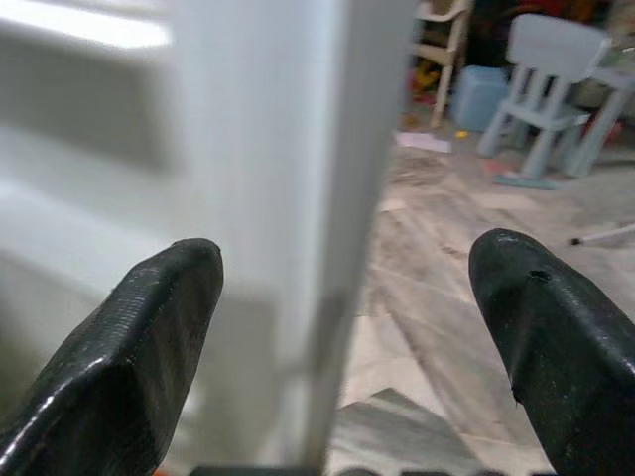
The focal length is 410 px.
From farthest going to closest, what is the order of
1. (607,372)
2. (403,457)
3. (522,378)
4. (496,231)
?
1. (403,457)
2. (496,231)
3. (522,378)
4. (607,372)

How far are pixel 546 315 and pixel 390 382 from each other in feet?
3.175

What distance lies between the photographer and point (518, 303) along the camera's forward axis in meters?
0.079

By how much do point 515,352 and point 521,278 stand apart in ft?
0.051

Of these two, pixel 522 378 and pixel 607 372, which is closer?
pixel 607 372

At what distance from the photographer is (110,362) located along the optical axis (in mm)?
57

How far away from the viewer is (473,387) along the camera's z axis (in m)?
0.980

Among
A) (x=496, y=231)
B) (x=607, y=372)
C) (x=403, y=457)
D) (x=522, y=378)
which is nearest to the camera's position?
(x=607, y=372)

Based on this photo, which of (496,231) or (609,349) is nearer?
(609,349)

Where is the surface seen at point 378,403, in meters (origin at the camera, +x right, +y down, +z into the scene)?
(0.131, 0.380, 0.932)

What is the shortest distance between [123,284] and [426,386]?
1.007 meters

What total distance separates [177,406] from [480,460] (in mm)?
973

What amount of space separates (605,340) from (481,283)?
37 mm

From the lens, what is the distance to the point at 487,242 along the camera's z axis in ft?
0.320

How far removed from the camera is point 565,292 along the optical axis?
2.72 inches

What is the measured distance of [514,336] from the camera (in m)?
0.081

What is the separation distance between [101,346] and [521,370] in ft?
0.245

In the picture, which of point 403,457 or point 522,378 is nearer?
point 522,378

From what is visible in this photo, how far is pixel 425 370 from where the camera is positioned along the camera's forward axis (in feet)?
3.283

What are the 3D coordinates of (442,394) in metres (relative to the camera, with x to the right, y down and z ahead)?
(0.286, 0.371, 0.960)

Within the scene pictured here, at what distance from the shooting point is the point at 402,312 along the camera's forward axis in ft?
3.721

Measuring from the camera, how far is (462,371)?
1007 millimetres

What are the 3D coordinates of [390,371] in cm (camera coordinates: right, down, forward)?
(16.9, 32.7, 99.3)
